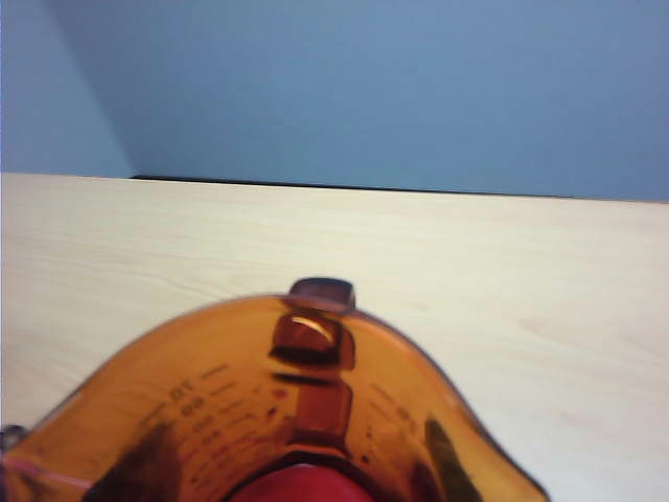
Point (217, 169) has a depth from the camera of 227.0 cm.
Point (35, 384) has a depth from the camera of 45.0 cm.
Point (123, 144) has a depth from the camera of 243.2 cm.
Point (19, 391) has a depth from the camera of 44.5 cm.
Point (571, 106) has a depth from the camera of 150.5 cm.
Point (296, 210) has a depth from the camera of 61.4 cm.
